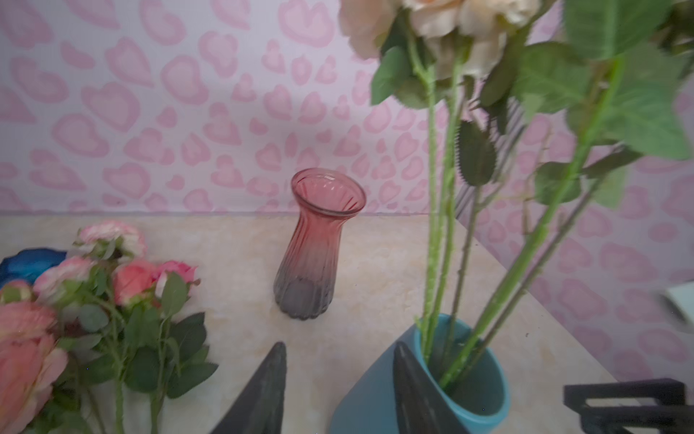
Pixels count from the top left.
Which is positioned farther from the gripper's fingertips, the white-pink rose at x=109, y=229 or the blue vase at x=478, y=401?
white-pink rose

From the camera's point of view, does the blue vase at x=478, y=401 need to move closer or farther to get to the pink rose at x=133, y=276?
farther

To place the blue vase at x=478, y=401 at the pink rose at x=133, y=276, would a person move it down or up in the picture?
up

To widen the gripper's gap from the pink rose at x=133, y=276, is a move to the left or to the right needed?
right

